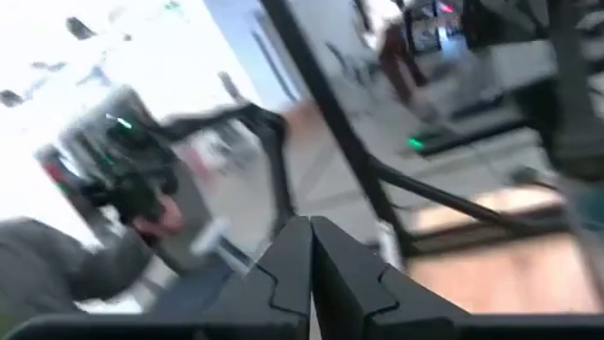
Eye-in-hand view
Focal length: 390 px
[INFO] farther item, the spot at pixel (28,187) vs the spot at pixel (528,230): spot at pixel (28,187)
[INFO] the spot at pixel (367,69) camera depth (cm): 481.6
[INFO] the spot at pixel (497,35) distance from viewpoint (cm): 36.0
[INFO] the spot at pixel (439,142) depth estimate (cm): 111.6
[INFO] more remote of the spot at pixel (195,327) and the spot at pixel (222,41): spot at pixel (222,41)
[INFO] the spot at pixel (222,41) → the spot at pixel (367,69) length (cm): 184.0
